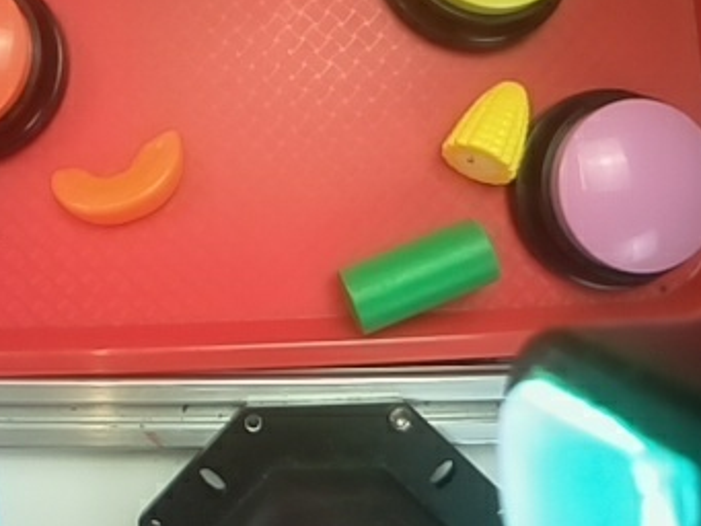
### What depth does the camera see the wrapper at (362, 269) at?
The camera can't see the wrapper from here.

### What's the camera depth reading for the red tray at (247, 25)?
291 mm

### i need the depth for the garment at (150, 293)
I can't spot any garment.

